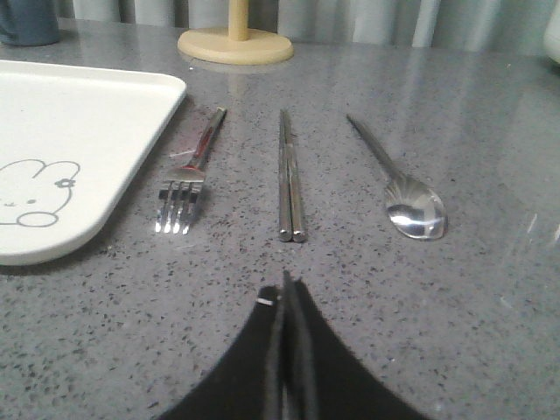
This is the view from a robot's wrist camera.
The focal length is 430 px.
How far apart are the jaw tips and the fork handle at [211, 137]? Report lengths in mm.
236 millimeters
